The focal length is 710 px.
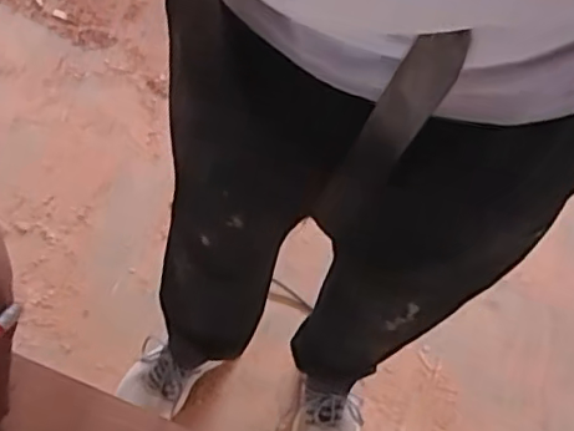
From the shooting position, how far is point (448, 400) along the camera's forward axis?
1.268 metres

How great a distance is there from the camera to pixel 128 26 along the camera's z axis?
5.471ft

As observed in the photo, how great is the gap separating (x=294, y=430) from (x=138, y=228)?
19.24 inches

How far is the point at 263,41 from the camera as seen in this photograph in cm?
54.6

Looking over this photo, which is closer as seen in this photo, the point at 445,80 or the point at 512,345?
the point at 445,80

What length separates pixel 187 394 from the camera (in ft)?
3.930

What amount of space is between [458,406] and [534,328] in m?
0.226

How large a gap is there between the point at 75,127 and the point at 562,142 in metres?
1.146

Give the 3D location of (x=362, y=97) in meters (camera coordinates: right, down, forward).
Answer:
(0.056, -0.088, 0.548)

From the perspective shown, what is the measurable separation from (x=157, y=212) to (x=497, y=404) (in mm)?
717

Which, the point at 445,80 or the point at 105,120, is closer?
the point at 445,80

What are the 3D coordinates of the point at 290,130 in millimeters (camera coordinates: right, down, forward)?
(2, -71, 598)

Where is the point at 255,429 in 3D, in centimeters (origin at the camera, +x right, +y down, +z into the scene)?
(-5.4, 36.6, 120.5)

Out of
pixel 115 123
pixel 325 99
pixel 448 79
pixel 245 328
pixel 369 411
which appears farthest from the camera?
pixel 115 123

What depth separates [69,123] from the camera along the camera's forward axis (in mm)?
1488

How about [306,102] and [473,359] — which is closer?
[306,102]

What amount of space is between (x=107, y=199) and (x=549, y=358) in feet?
2.910

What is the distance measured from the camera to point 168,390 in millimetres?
1132

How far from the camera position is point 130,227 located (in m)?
1.375

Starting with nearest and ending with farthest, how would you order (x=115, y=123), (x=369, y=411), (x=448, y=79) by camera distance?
(x=448, y=79), (x=369, y=411), (x=115, y=123)

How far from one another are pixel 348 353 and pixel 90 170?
719mm

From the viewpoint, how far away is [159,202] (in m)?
1.403

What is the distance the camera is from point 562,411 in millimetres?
1284
